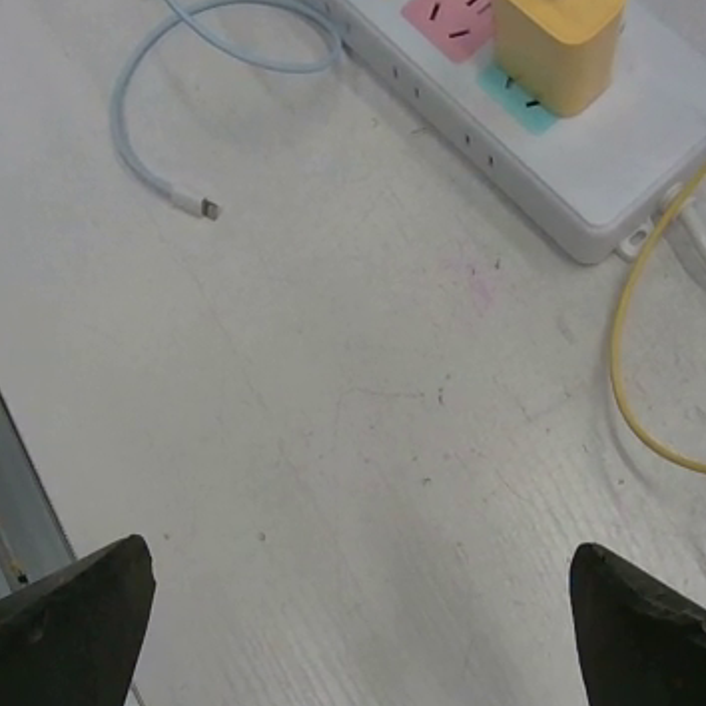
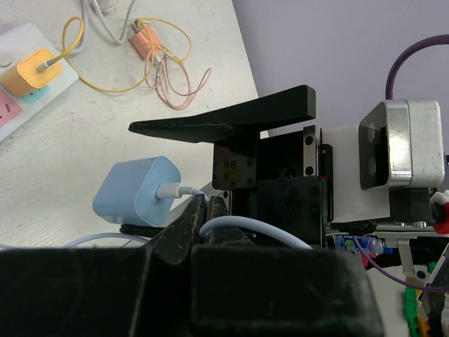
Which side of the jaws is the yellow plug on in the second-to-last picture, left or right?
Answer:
right
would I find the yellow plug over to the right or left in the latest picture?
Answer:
left
